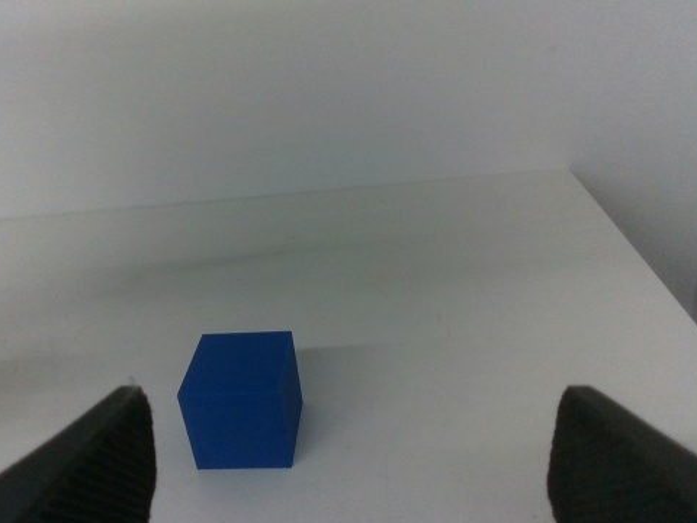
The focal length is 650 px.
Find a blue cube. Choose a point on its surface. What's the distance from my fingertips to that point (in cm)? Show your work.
Where the fingertips would meet: at (348, 442), depth: about 11.9 cm
Blue cube: at (238, 397), depth: about 30.6 cm
Forward = object depth - fingertip depth = 30.6 - 11.9 = 18.7 cm
Right of the fingertips: about -4.0 cm
Down from the fingertips: about 3.0 cm
Total distance = sqrt(forward^2 + right^2 + down^2) = sqrt(18.7^2 + (-4.0)^2 + 3.0^2) = 19.4 cm
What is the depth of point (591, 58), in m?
0.57
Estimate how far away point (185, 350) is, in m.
0.43
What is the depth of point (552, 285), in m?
0.45
